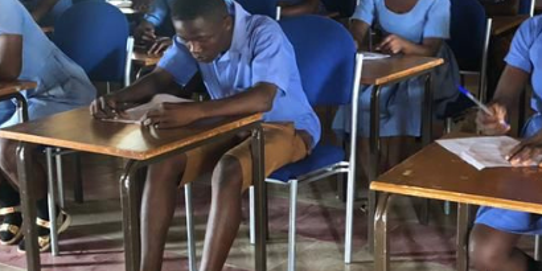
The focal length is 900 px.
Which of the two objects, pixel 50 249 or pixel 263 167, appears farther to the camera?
pixel 50 249

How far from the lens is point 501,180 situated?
1.93 m

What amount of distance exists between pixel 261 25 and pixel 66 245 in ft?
4.35

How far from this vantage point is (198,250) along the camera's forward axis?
3440 millimetres

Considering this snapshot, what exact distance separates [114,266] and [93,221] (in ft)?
1.76

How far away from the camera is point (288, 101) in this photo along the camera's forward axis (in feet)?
9.70

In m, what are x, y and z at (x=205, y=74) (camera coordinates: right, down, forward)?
(-0.21, -0.20, 2.98)

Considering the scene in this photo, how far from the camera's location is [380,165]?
158 inches

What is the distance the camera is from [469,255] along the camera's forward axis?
8.35 feet

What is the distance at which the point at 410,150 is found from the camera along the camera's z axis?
13.4 feet

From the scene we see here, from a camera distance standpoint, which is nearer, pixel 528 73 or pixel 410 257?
pixel 528 73

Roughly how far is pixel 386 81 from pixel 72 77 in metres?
1.26

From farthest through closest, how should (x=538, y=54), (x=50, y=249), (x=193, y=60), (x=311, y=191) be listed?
(x=311, y=191), (x=50, y=249), (x=193, y=60), (x=538, y=54)

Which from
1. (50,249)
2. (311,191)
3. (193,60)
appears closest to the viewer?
(193,60)

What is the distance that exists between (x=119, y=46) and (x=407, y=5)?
1.25 metres

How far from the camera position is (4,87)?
122 inches

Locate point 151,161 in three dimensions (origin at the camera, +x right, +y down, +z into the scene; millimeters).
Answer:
(-310, 69, 2365)

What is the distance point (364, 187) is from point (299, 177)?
4.27ft

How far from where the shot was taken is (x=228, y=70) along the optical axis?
2.92 meters

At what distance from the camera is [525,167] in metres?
2.03

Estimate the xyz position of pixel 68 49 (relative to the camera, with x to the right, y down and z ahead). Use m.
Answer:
(-0.86, -0.37, 3.90)

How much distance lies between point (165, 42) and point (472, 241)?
2092 mm

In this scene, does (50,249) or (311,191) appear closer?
(50,249)
